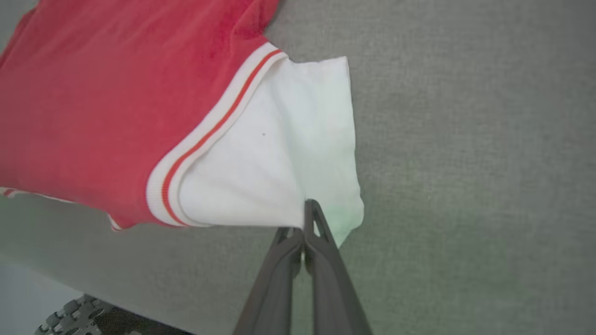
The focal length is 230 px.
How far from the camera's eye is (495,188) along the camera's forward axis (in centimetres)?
13.7

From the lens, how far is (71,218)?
0.741ft

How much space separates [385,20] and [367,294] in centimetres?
19.4

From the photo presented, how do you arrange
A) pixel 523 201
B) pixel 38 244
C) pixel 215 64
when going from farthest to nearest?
pixel 38 244 → pixel 215 64 → pixel 523 201

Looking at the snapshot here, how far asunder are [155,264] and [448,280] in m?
0.226

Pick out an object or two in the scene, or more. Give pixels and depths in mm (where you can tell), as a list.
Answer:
- sleeve hem [208, 137]: 142 mm
- shoe sole [75, 317]

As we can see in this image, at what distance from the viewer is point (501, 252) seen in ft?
0.446

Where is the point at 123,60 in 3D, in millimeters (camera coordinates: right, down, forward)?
(-156, -95, 203)

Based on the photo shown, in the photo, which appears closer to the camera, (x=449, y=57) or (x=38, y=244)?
(x=449, y=57)

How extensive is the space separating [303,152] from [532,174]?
13.9 cm

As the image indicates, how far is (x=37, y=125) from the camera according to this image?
0.685 ft

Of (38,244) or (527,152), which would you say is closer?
(527,152)

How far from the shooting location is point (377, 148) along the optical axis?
0.516ft

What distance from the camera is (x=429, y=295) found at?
5.70 inches

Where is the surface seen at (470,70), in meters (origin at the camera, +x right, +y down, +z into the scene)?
(0.114, -0.063, 0.148)

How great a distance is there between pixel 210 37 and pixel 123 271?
22.1 centimetres

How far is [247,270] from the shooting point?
177 mm

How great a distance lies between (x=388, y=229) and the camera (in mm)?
153
